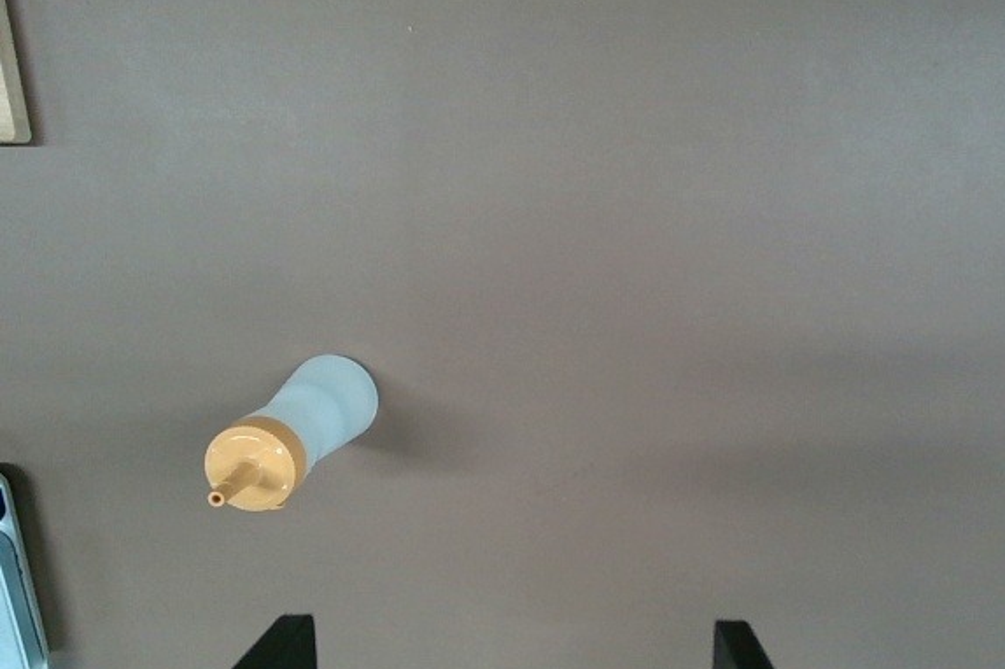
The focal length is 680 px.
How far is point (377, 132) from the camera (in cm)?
49.0
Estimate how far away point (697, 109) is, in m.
0.487
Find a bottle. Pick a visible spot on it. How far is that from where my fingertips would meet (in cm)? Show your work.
Where the fingertips would meet: at (519, 634), depth ≈ 16.4 cm
Bottle: at (258, 459), depth ≈ 38.3 cm
Forward = object depth - fingertip depth = 38.3 - 16.4 = 21.9 cm
Right of the fingertips ≈ -16.3 cm
Down from the fingertips ≈ -1.9 cm
Total distance = √(forward² + right² + down²) = √(21.9² + (-16.3)² + (-1.9)²) = 27.4 cm
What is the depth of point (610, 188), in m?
0.501
